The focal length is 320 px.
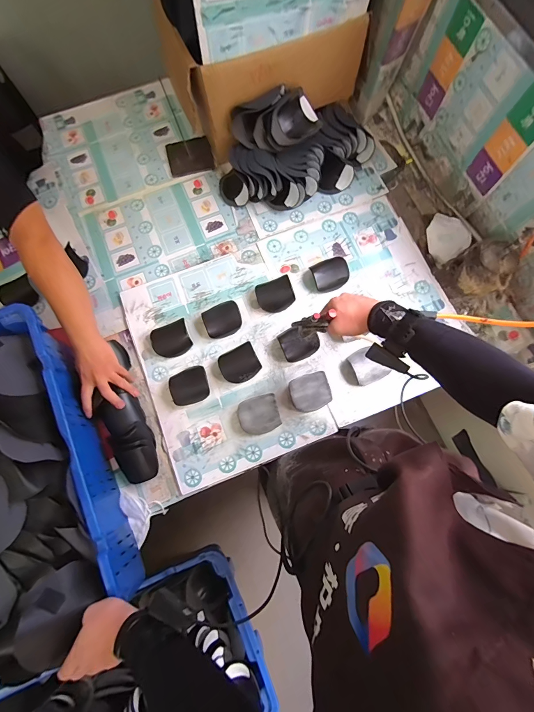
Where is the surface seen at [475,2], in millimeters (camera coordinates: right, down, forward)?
(427, -726, 649)

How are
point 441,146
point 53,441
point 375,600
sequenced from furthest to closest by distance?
point 441,146 > point 53,441 > point 375,600

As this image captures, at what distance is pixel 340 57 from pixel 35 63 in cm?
155.0

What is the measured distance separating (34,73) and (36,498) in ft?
6.291

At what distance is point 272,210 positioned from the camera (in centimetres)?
88.2

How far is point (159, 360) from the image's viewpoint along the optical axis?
0.791 metres

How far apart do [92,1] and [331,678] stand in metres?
2.299

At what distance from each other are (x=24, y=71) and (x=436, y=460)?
2.207 m

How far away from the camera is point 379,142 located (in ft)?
3.048

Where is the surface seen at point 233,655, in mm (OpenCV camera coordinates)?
(-90, 799, 841)

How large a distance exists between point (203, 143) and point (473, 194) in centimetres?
75.3

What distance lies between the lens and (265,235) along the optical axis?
0.869 meters

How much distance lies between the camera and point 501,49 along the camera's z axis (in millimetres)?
632

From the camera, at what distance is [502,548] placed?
9.94 inches

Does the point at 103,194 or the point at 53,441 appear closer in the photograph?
the point at 53,441

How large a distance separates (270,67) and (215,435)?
85.7cm

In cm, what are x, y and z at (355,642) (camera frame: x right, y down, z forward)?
(7.5, 24.1, 26.6)

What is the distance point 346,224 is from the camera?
868mm

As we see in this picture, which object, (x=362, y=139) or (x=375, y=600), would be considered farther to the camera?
(x=362, y=139)

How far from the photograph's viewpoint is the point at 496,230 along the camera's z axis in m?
0.789

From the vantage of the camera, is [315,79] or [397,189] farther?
[397,189]

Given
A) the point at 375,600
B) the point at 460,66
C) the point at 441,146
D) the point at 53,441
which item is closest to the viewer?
the point at 375,600

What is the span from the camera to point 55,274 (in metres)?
0.679
